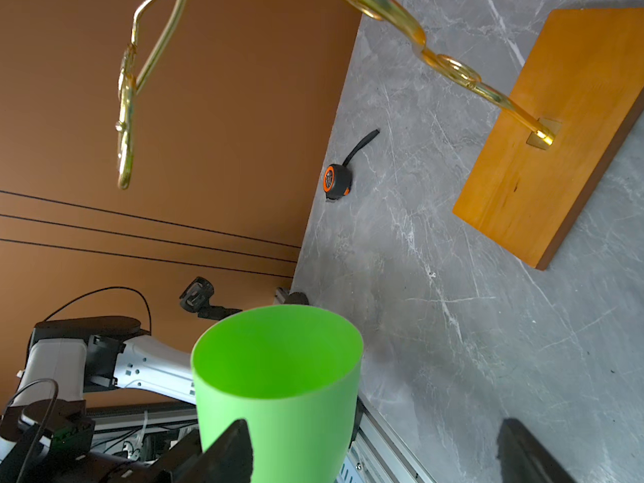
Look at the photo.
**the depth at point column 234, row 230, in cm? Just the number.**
77.8

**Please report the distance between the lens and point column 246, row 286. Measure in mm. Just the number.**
823

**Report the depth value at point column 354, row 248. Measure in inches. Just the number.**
23.0

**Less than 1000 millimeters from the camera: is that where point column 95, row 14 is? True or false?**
True

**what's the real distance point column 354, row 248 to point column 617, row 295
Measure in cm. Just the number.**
39.0

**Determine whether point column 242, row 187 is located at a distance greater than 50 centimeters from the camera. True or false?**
True

